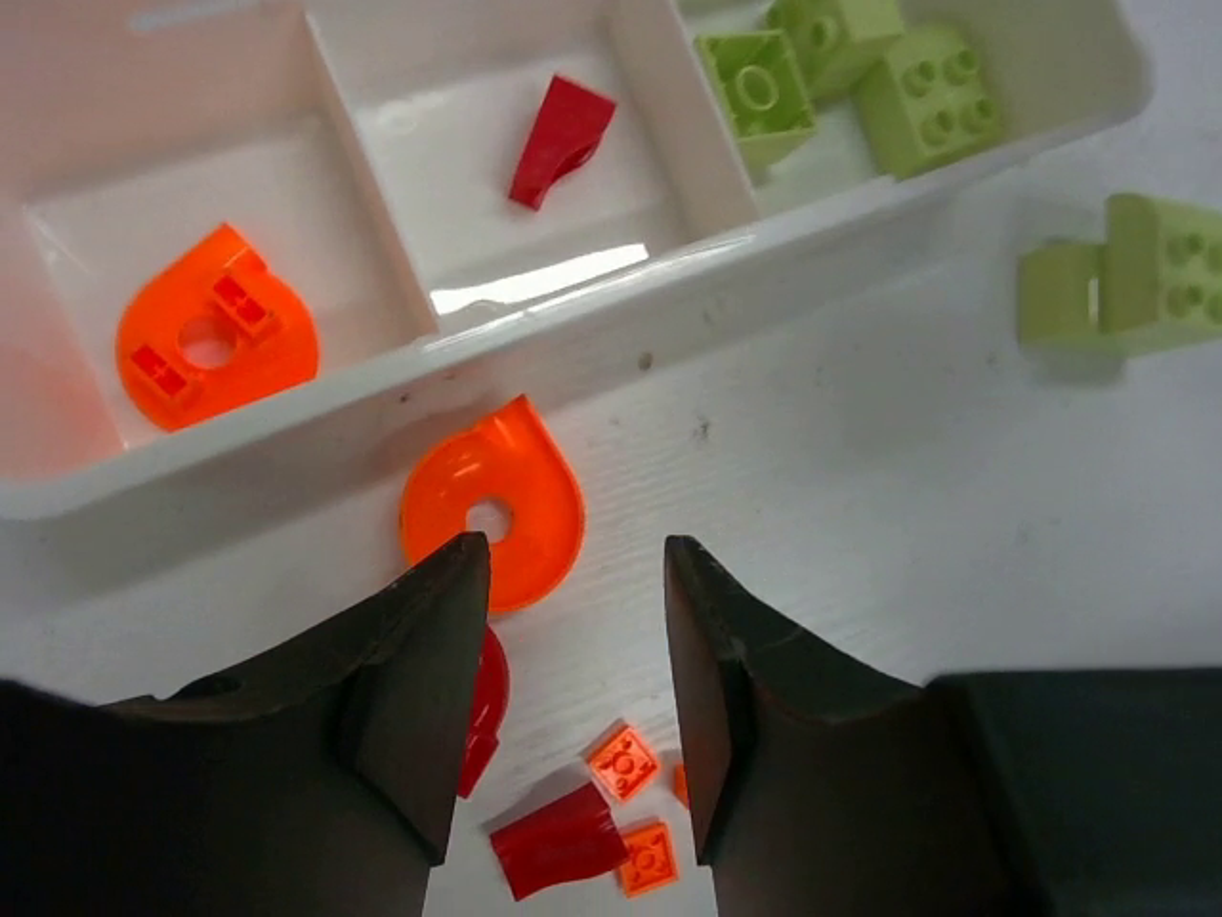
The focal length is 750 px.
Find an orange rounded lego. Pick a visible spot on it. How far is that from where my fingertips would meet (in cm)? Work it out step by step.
Where the fingertips would meet: at (585, 551), depth ≈ 14.9 cm
Orange rounded lego: at (212, 327), depth ≈ 17.9 cm
Ahead = object depth − fingertip depth = 17.9 − 14.9 = 3.0 cm
Right of the fingertips ≈ -9.2 cm
Down from the fingertips ≈ -5.1 cm
Distance = √(ahead² + right² + down²) = √(3.0² + (-9.2)² + (-5.1)²) = 10.9 cm
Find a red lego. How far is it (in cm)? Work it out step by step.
Location: (562, 136)
Edge pixels: (534, 209), (586, 88)
Size in the image = √((586 − 534)² + (209 − 88)²) = 132 px
Actual size ≈ 3.4 cm
Depth = focal length × actual size ÷ size in the image = 750 × 3.4 ÷ 132 = 19.3 cm
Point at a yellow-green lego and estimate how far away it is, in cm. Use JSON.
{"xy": [1127, 277], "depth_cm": 23.5}
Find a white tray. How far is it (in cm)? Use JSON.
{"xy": [575, 314], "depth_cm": 15.3}
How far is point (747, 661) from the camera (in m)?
0.084
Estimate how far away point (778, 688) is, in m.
0.073
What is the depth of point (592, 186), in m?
0.217
